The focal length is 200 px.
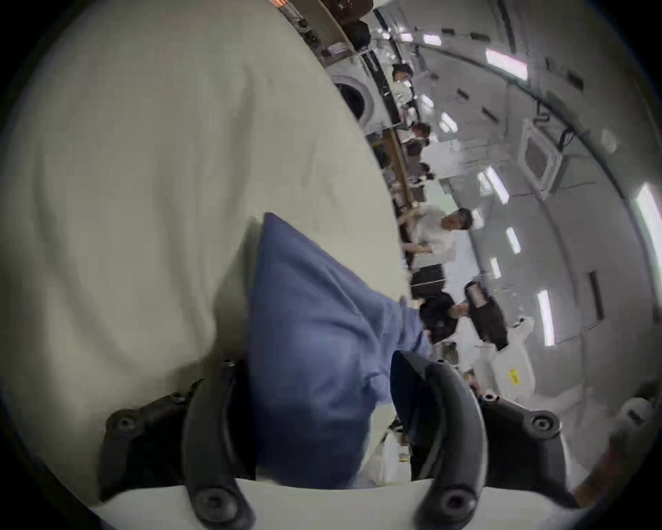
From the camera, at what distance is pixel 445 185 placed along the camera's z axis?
612.4 centimetres

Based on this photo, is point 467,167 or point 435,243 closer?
point 435,243

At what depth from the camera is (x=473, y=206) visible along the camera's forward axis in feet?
18.55

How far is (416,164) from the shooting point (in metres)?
1.77

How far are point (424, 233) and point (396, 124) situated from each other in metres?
1.01

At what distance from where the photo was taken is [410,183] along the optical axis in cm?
210.1

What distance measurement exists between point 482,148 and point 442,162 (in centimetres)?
164.3

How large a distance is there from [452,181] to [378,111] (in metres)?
6.72

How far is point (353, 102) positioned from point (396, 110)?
30.1 cm

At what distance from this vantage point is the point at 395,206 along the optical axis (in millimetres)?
1786

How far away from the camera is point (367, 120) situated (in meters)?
1.11

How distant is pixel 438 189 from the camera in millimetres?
6126

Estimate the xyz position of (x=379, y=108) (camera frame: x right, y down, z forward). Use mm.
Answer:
(317, -1043, 1008)

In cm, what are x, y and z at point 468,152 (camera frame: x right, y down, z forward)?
(466.3, -383.6, 487.6)

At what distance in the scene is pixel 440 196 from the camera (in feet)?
16.51

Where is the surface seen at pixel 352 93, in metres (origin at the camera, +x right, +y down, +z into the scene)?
(0.135, -1.105, 0.937)

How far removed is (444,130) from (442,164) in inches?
60.51

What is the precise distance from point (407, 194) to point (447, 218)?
1.456 feet

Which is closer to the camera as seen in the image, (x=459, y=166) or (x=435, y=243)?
(x=435, y=243)

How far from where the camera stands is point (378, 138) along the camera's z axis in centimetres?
126.4
